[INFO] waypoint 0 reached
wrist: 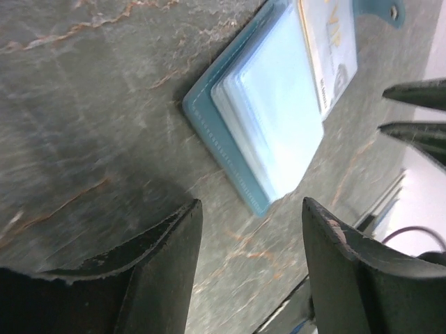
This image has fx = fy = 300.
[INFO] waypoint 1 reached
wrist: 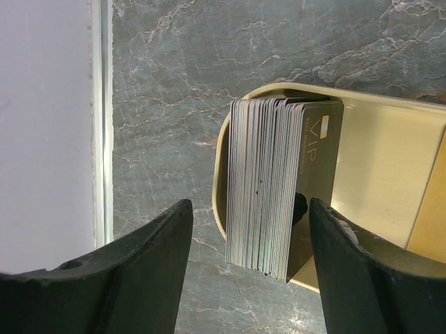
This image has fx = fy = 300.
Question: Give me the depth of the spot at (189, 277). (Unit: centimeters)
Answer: 26.1

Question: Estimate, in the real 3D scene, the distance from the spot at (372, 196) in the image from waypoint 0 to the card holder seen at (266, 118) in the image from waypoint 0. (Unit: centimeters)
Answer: 35.8

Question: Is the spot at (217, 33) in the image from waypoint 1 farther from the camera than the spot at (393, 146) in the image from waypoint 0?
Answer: Nope.

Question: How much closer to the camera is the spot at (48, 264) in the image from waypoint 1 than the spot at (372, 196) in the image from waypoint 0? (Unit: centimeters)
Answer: 9.9

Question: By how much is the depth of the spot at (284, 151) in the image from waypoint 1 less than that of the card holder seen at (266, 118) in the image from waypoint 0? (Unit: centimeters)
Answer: 2.3

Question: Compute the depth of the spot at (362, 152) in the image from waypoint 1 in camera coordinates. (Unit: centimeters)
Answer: 16.2

